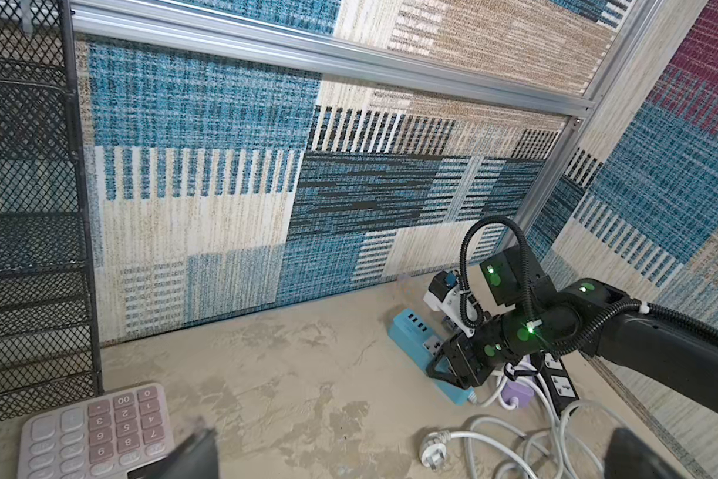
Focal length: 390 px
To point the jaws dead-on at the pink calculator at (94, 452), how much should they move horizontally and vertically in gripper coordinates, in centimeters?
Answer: 30.9 cm to the left / 27.0 cm down
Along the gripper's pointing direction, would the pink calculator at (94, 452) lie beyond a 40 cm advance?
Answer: No
